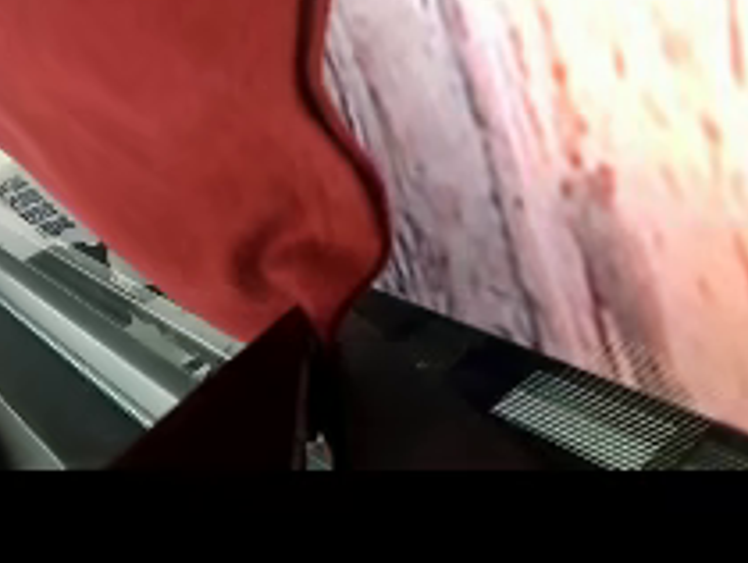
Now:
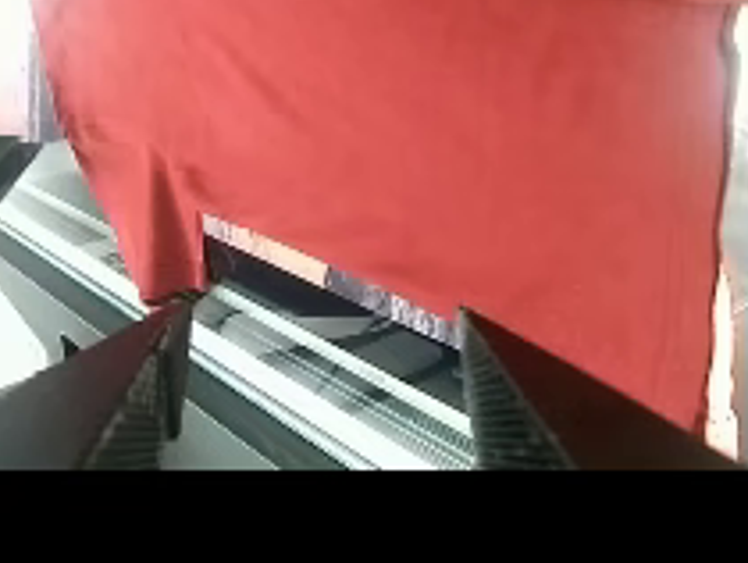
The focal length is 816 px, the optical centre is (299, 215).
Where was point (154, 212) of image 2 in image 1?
out of view
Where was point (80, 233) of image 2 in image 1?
out of view
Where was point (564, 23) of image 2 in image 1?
out of view
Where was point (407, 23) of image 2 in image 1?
out of view
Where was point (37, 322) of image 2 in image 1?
out of view
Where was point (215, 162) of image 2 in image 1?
out of view
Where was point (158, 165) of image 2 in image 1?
out of view
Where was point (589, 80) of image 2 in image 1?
out of view
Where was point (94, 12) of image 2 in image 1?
out of view
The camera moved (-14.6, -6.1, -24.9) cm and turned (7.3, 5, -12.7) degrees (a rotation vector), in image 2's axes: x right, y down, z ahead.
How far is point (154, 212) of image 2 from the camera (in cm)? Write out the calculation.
Same point in image 1: out of view, so can't triangulate
Depth ≈ 64.1 cm
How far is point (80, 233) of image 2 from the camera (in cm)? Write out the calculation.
Same point in image 1: out of view, so can't triangulate
Depth ≈ 81.8 cm
